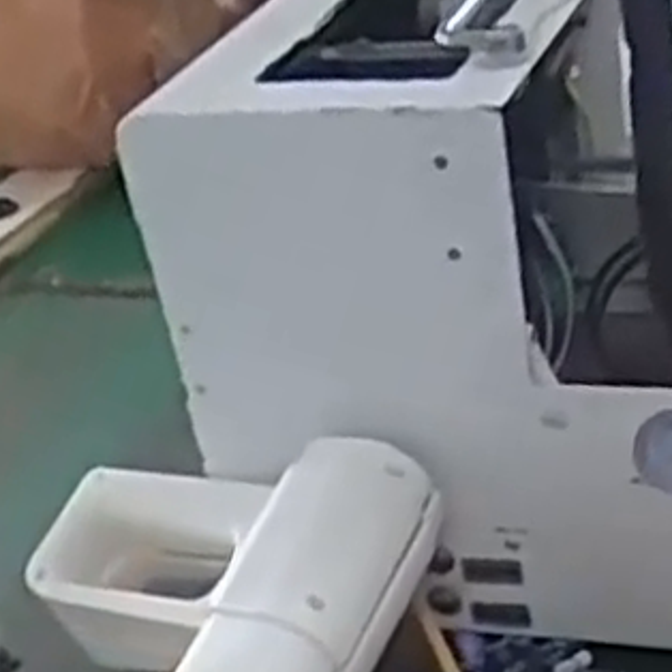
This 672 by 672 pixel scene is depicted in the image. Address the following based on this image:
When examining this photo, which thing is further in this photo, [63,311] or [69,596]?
[63,311]

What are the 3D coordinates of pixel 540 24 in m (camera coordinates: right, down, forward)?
(0.096, -0.145, 0.700)

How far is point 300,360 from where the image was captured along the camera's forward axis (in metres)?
0.660

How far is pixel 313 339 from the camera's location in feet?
2.139

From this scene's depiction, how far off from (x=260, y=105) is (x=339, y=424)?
0.150m

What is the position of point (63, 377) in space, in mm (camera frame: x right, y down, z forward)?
(-198, 32, 1103)

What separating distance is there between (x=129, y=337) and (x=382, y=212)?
0.535m

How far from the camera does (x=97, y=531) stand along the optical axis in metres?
0.693

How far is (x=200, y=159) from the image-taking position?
24.57 inches

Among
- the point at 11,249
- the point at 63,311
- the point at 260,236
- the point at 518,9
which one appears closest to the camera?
the point at 260,236

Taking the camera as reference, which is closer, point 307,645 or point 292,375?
point 307,645

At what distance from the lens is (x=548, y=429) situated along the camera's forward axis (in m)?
0.634

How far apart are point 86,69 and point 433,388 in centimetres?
81.8

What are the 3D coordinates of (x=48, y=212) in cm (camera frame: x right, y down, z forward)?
(-25.8, -10.9, 138.3)

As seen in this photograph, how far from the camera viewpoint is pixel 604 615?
675 mm

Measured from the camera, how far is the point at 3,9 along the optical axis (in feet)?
4.282

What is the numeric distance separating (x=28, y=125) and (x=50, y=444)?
45.6 cm

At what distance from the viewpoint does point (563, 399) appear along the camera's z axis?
0.623 meters

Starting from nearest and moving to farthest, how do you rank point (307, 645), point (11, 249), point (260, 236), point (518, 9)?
point (307, 645)
point (260, 236)
point (518, 9)
point (11, 249)

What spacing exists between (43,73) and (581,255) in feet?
2.530

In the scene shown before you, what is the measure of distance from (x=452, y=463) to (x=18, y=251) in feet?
2.421

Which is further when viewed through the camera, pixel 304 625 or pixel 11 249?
pixel 11 249

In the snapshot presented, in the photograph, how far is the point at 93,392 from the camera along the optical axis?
1092 mm
